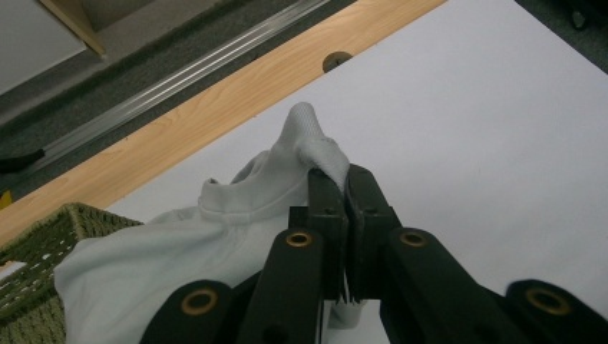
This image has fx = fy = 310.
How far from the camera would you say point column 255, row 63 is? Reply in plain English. The z-distance from the camera to point column 255, row 63 is 478 mm.
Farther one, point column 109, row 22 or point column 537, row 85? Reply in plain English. As for point column 109, row 22 and point column 537, row 85, the farther away is point column 109, row 22.
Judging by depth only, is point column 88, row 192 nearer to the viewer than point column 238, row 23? yes
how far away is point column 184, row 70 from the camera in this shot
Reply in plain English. Seen from the camera, point column 184, row 70 lies at a depth of 1211 mm.
